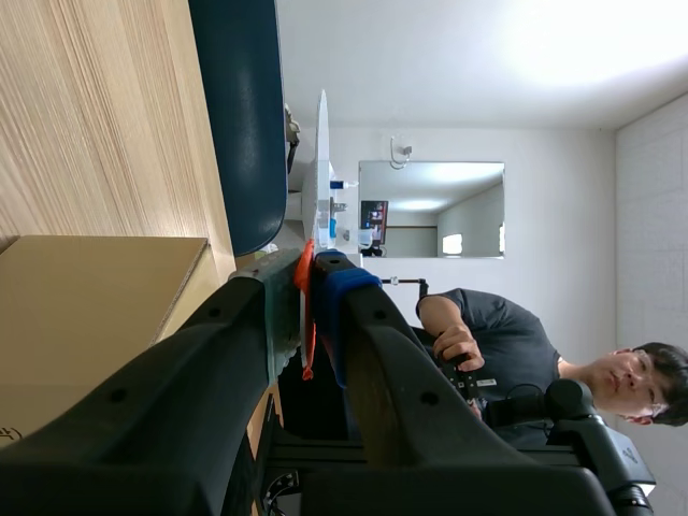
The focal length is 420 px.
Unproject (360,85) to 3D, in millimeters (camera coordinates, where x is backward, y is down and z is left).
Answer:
(-2146, -870, -51)

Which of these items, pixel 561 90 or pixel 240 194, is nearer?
pixel 240 194

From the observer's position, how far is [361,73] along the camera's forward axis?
2.030 metres

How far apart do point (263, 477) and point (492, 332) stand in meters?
0.644

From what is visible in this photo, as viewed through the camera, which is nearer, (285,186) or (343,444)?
(285,186)

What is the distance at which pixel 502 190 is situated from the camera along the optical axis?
2.662 metres

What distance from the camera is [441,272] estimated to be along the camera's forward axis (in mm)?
2650

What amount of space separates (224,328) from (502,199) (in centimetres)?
279.8

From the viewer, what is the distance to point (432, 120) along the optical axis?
2.550m

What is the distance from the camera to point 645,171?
230.8 centimetres

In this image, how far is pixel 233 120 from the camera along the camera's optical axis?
552 mm

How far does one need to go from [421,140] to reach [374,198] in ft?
1.654

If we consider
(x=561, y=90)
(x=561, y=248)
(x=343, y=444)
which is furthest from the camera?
(x=561, y=248)

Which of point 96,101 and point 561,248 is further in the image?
point 561,248

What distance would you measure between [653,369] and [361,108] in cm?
194.0

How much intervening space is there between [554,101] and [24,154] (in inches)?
97.84

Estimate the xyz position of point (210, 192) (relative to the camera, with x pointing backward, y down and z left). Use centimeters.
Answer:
(-51.0, -7.6, 17.1)

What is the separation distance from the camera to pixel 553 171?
8.503ft

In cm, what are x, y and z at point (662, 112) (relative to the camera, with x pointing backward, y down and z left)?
(-218.9, -75.6, -164.7)

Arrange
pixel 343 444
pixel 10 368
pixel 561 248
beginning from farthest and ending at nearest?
pixel 561 248 > pixel 343 444 > pixel 10 368

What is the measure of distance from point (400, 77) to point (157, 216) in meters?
1.917

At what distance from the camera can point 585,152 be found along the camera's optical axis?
8.462 ft

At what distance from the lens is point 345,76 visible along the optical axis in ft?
6.763
